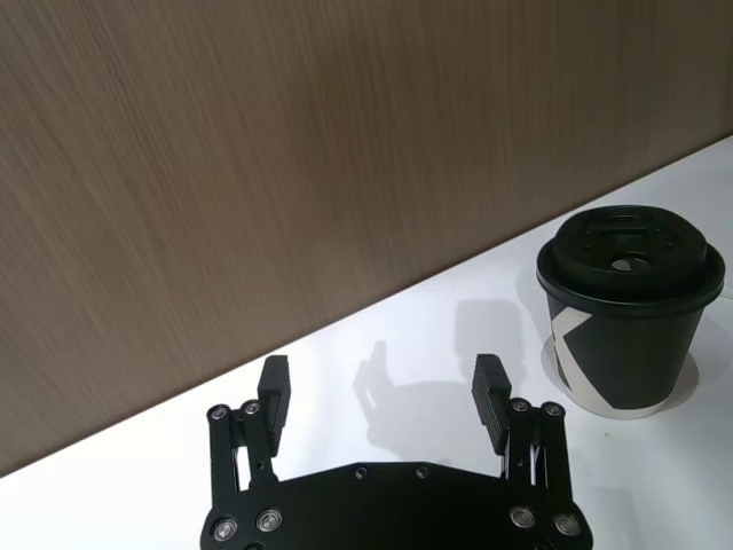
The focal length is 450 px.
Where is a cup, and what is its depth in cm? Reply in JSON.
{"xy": [630, 275], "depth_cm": 21.1}
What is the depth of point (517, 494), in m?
0.11
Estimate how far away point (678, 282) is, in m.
0.21
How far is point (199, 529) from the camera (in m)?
0.24
